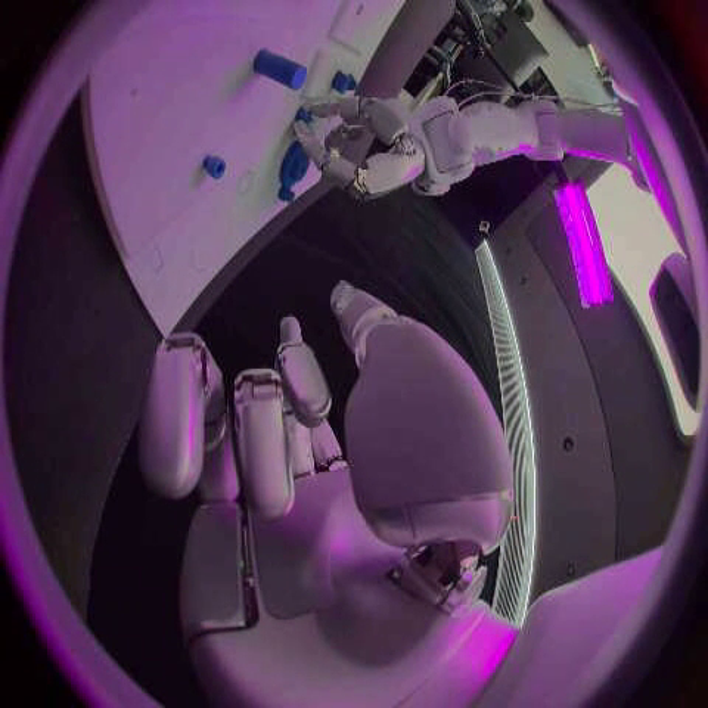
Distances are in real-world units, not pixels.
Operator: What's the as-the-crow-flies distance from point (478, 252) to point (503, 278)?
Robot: 62.1 cm.
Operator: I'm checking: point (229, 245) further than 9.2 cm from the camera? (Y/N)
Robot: Y.
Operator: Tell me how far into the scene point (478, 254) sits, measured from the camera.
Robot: 239.9 cm.
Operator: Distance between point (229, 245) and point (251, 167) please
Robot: 8.7 cm.
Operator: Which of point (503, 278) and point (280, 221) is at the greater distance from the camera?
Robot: Point (503, 278).
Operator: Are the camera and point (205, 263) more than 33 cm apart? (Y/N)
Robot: N.
